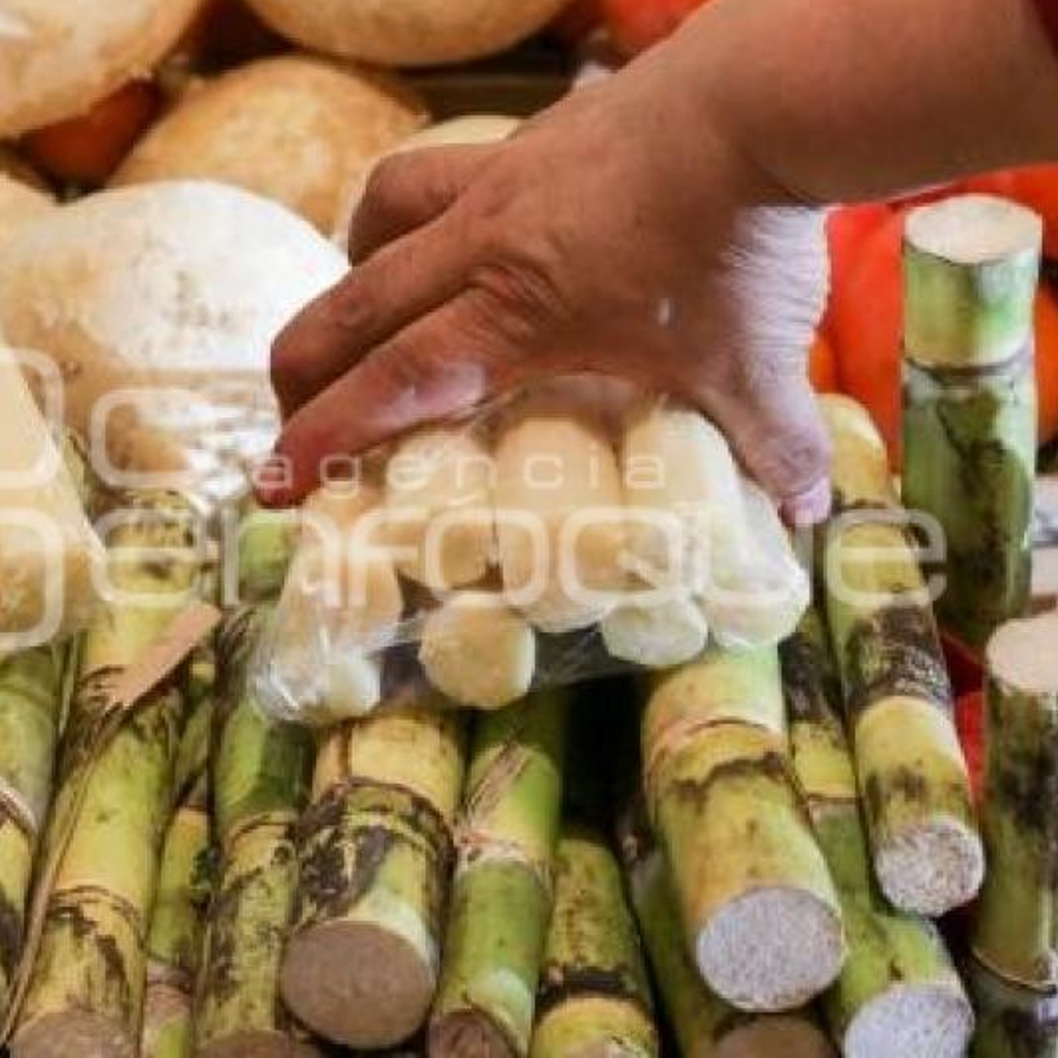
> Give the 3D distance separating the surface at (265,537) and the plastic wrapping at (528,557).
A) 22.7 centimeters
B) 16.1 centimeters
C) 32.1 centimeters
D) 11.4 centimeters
B
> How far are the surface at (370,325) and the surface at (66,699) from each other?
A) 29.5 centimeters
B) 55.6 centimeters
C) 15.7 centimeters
C
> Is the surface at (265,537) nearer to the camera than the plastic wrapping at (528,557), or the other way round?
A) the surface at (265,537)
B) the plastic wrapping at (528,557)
B
